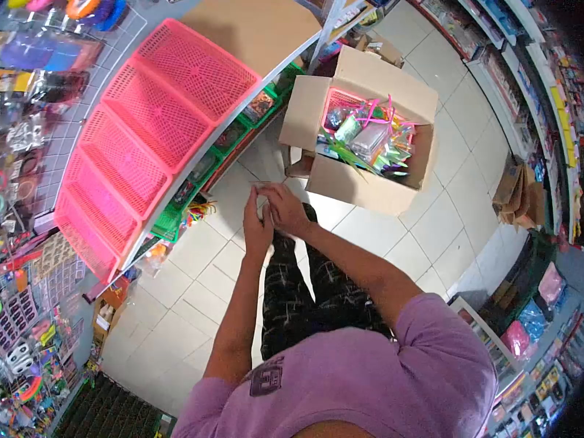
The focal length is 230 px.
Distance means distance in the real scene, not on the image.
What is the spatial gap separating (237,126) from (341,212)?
0.785 m

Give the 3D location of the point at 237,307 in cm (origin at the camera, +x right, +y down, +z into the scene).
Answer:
(-10.7, 17.9, 41.8)

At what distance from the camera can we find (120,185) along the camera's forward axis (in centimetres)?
41.8

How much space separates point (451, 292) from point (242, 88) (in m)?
2.201

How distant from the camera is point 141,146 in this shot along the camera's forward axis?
376 millimetres

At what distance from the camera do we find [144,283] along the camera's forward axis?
130.1 cm

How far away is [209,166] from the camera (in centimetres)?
70.6

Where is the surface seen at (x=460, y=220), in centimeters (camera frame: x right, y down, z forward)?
(131.6, 0.4, 138.0)

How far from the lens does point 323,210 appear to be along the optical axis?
127.1 centimetres

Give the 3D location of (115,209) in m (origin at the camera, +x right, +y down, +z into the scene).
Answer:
(-0.461, -0.029, 0.458)

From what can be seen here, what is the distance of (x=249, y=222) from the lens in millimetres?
489

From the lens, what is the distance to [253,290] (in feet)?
1.501

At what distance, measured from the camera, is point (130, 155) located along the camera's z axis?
42.1 cm

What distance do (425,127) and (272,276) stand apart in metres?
0.722

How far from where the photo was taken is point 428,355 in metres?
0.165

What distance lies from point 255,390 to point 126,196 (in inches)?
19.15

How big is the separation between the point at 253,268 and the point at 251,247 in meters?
0.046

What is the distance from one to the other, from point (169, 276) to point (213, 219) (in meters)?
0.522
